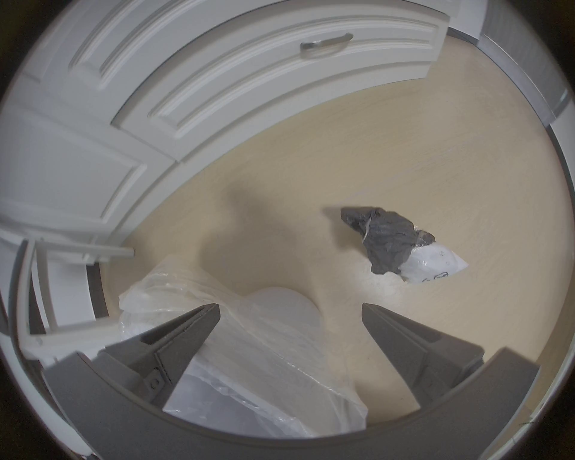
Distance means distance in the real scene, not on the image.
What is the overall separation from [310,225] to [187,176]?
367 mm

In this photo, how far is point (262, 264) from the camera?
0.315 metres

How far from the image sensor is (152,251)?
40.9 centimetres

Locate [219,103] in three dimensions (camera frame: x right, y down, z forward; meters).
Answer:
(-0.129, -0.243, 0.229)

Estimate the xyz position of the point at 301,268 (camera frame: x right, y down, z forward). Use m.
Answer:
(0.027, 0.073, 0.295)

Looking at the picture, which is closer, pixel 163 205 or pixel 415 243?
pixel 415 243

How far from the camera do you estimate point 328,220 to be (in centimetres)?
29.3

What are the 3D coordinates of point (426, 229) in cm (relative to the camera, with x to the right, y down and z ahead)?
(27.5, -0.2, 24.2)

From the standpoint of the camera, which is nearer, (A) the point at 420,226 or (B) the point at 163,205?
(A) the point at 420,226

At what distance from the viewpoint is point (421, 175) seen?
0.254 m

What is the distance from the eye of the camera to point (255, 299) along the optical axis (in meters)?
0.308

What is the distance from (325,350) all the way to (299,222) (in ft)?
0.878

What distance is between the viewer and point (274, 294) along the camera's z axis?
11.82 inches

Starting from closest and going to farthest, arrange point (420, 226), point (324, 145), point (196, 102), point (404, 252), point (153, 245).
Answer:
point (404, 252)
point (196, 102)
point (420, 226)
point (324, 145)
point (153, 245)

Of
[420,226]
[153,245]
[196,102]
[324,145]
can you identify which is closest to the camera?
[196,102]

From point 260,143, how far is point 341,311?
416 millimetres

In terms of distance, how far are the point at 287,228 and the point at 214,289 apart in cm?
23.0

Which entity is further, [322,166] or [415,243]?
[322,166]

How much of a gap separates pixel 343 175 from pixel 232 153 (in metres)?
0.284

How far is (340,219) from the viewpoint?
0.287 meters

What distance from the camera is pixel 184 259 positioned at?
1.207ft

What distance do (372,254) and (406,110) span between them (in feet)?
1.321

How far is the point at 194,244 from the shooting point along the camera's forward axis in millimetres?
364
